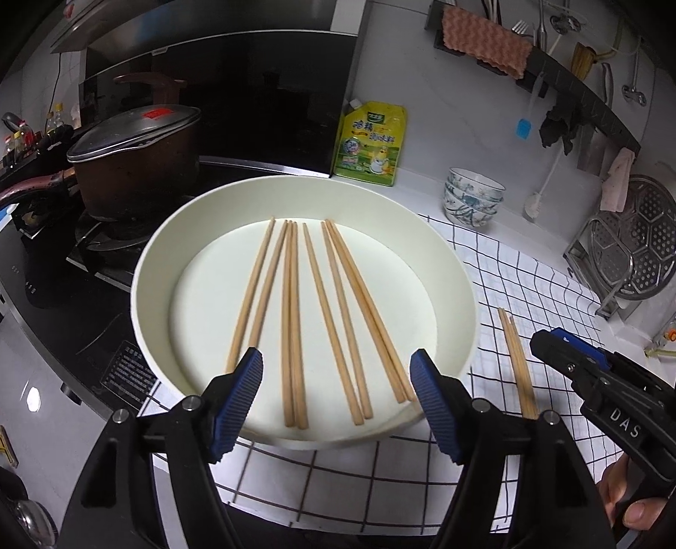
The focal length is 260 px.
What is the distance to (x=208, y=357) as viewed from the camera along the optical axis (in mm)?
183

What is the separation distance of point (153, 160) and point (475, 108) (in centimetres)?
56.7

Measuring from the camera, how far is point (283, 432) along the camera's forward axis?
155 millimetres

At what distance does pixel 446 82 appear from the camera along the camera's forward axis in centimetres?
39.1

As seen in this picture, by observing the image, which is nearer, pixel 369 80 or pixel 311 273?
pixel 311 273

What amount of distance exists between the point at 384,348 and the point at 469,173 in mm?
438

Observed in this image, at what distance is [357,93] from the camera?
1.477 feet

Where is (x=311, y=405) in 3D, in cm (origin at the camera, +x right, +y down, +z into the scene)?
(-1.9, 9.6, 17.4)

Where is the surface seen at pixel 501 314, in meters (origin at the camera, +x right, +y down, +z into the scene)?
(0.228, 0.053, 0.313)

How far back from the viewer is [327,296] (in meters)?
0.25

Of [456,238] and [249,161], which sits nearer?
[456,238]

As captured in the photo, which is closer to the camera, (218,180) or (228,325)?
(228,325)

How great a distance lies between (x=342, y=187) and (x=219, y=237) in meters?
0.16

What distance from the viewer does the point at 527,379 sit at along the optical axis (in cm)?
24.2

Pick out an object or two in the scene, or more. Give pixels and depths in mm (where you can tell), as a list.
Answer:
- chopsticks (294, 322): 219 mm
- pot lid (131, 134)
- basin (153, 262): 183 mm

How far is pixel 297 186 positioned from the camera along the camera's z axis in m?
0.31

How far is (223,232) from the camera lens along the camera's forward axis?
0.947ft
